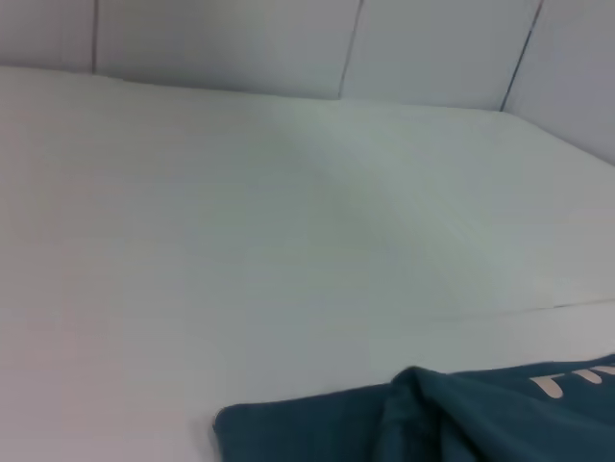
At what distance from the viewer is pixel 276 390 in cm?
35.3

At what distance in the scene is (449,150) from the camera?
2.889ft

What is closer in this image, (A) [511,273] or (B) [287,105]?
(A) [511,273]

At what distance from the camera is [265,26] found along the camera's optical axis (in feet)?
2.94

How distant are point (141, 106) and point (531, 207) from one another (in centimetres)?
51.0

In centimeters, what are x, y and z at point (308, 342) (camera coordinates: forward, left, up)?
(40.0, -0.5, -7.3)

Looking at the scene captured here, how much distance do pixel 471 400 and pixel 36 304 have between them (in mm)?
270

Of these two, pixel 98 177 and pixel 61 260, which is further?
pixel 98 177

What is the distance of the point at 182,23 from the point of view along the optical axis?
843 mm

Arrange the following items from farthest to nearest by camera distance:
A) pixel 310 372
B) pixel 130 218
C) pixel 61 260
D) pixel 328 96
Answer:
pixel 328 96 > pixel 130 218 > pixel 61 260 > pixel 310 372

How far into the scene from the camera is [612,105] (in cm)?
100.3

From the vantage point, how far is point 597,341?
48.3 cm

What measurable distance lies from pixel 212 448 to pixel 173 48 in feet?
2.24

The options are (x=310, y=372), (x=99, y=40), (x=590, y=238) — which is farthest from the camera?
(x=99, y=40)

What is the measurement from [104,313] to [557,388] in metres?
0.31

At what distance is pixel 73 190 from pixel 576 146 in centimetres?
89.2

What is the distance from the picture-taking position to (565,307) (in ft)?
1.72

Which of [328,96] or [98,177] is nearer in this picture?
[98,177]

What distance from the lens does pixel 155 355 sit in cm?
35.7

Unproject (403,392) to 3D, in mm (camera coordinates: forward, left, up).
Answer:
(333, -58, -89)

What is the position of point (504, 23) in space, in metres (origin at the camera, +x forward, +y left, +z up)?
(1.091, -0.374, 0.391)

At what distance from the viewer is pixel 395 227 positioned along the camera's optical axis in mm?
595

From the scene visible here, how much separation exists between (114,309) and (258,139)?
0.40 metres
